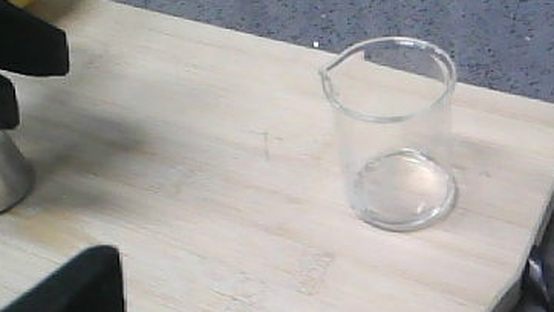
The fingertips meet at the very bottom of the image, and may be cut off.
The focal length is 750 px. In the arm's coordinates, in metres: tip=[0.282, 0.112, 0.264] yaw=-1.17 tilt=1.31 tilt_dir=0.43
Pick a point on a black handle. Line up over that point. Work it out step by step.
Black handle: at (536, 282)
Going straight down, the gripper lands: below the picture
Error right in the picture ≈ 0.043 m
Error up in the picture ≈ 0.107 m
Picture right, in the arm's axes = (cos(yaw), sin(yaw)) = (cos(-1.17), sin(-1.17)) = (0.390, -0.921)
Picture up, in the arm's axes = (-sin(yaw), cos(yaw)) = (0.921, 0.390)
Move = error right * picture right + error up * picture up = 0.043 * (0.390, -0.921) + 0.107 * (0.921, 0.390) = (0.115, 0.002) m
Goal = tip + move = (0.282, 0.112) + (0.115, 0.002) = (0.397, 0.114) m
Length of the move = sqrt(0.115^2 + 0.002^2) = 0.115 m
Lined up before moving (within 0.02 m)? 0.115 >= 0.02, so no
